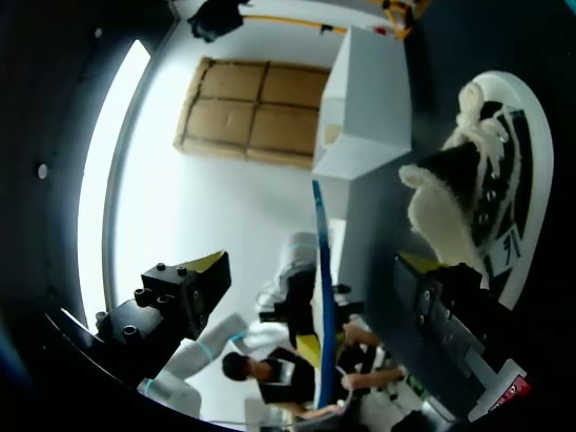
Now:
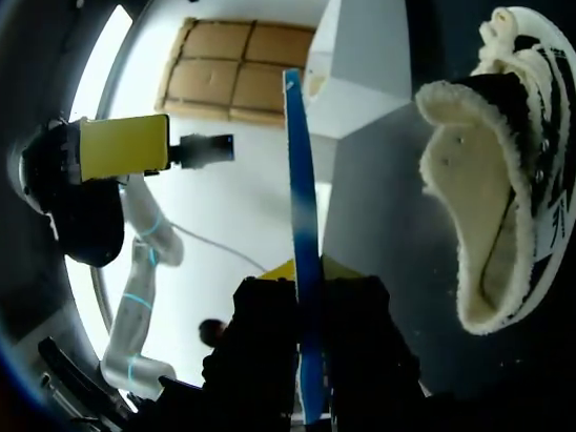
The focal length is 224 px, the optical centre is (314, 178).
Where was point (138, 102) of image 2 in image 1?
[157, 137]
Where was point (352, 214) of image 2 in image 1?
[364, 249]
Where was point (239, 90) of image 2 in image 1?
[255, 131]
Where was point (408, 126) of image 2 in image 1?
hidden
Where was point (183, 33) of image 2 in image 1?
[200, 72]
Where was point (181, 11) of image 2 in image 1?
[197, 50]
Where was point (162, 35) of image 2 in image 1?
[179, 73]
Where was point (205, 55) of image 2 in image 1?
[222, 95]
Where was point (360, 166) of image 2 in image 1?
[370, 206]
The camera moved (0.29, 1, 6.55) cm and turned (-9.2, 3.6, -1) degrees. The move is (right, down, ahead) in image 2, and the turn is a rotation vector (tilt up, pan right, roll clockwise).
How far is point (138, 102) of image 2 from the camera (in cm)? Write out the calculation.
Same point in image 1: (157, 137)
Lens distortion: too large to triangulate
Depth by eye ≈ 130.5 cm
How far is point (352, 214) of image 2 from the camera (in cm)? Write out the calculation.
Same point in image 1: (364, 249)
Lens distortion: small
Without the rotation = (364, 249) rotated by (9.2, -3.6, 1) degrees = (347, 211)
Parallax in x = 347 − 352 = -5 px, too small to triangulate
Depth by eye ≈ 51.2 cm
